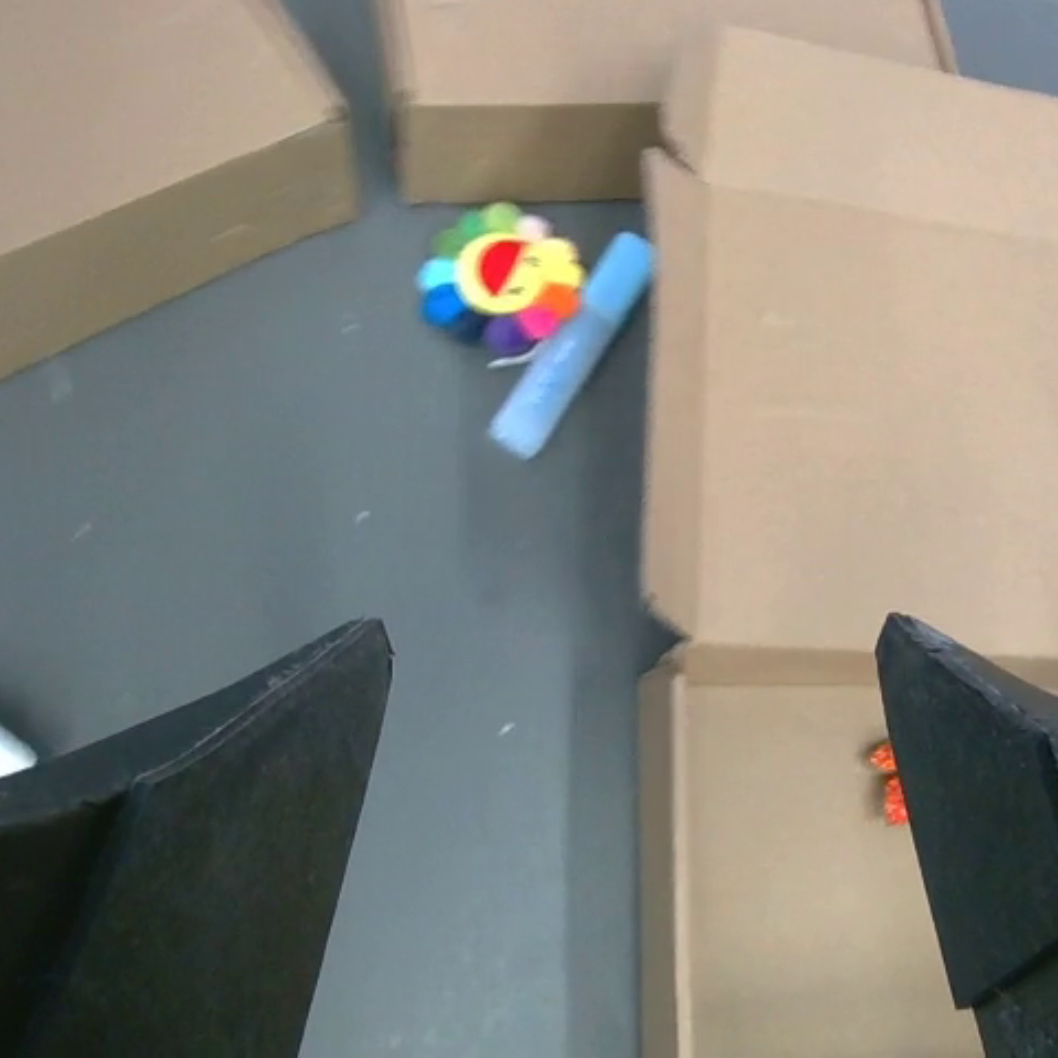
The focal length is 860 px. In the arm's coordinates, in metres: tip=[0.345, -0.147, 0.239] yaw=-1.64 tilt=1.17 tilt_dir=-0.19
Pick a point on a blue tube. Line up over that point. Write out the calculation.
Blue tube: at (527, 419)
Spot straight below the gripper: (492, 720)
Offset right in the image ≈ 0.008 m
Offset up in the image ≈ 0.126 m
Image right, in the arm's axes = (cos(yaw), sin(yaw)) = (cos(-1.64), sin(-1.64)) = (-0.069, -0.998)
Image up, in the arm's axes = (-sin(yaw), cos(yaw)) = (0.998, -0.069)
Move = offset right × image right + offset up × image up = 0.008 × (-0.069, -0.998) + 0.126 × (0.998, -0.069) = (0.125, -0.017) m
Goal = tip + move = (0.345, -0.147) + (0.125, -0.017) = (0.470, -0.164) m
Length of the move = √(0.125² + (-0.017)²) = 0.126 m
Lined up before moving (within 0.02 m)? 0.126 ≥ 0.02, so no
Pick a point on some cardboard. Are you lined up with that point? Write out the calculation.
Cardboard: at (120, 153)
Spot straight below the gripper: (492, 720)
Offset right in the image ≈ -0.148 m
Offset up in the image ≈ 0.190 m
Image right, in the arm's axes = (cos(yaw), sin(yaw)) = (cos(-1.64), sin(-1.64)) = (-0.069, -0.998)
Image up, in the arm's axes = (-sin(yaw), cos(yaw)) = (0.998, -0.069)
Move = offset right × image right + offset up × image up = -0.148 × (-0.069, -0.998) + 0.190 × (0.998, -0.069) = (0.200, 0.135) m
Goal = tip + move = (0.345, -0.147) + (0.200, 0.135) = (0.545, -0.012) m
Length of the move = √(0.200² + 0.135²) = 0.241 m
Lined up (within 0.02 m)? 0.241 ≥ 0.02, so no
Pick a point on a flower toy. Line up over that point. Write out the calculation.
Flower toy: at (497, 285)
Spot straight below the gripper: (492, 720)
Offset right in the image ≈ -0.008 m
Offset up in the image ≈ 0.184 m
Image right, in the arm's axes = (cos(yaw), sin(yaw)) = (cos(-1.64), sin(-1.64)) = (-0.069, -0.998)
Image up, in the arm's axes = (-sin(yaw), cos(yaw)) = (0.998, -0.069)
Move = offset right × image right + offset up × image up = -0.008 × (-0.069, -0.998) + 0.184 × (0.998, -0.069) = (0.184, -0.005) m
Goal = tip + move = (0.345, -0.147) + (0.184, -0.005) = (0.529, -0.152) m
Length of the move = √(0.184² + (-0.005)²) = 0.184 m
Lined up before moving (within 0.02 m)? 0.184 ≥ 0.02, so no
